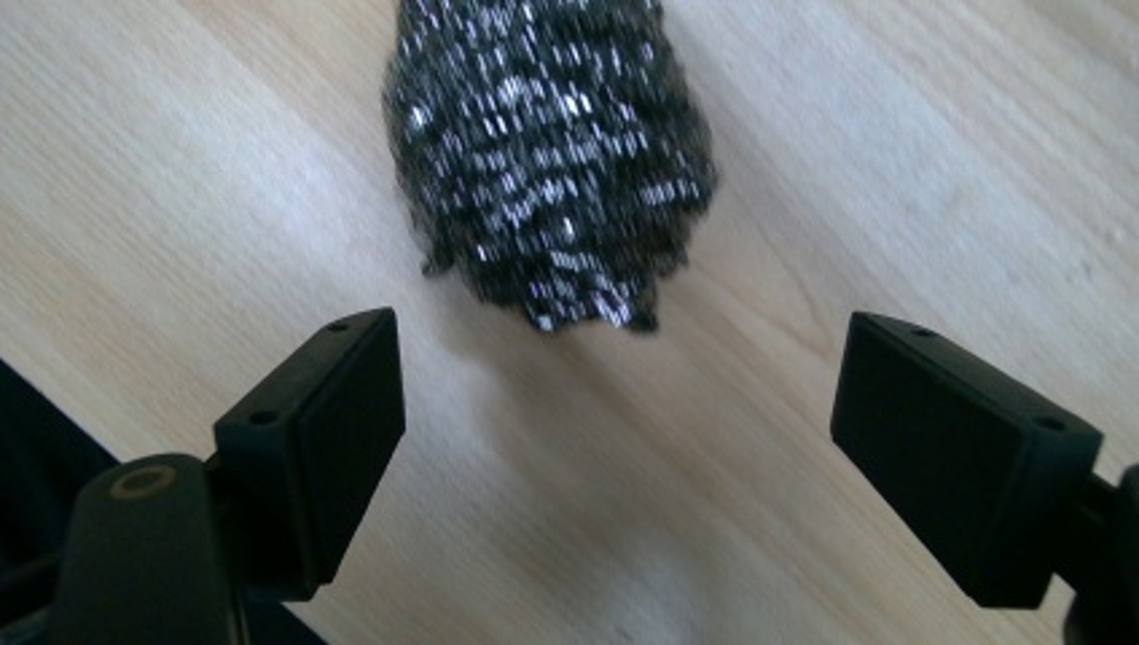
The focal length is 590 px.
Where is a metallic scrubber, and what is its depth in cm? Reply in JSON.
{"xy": [549, 149], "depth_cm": 9.4}
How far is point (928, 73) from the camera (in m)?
0.117
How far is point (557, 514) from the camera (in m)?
0.135
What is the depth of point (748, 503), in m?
0.131
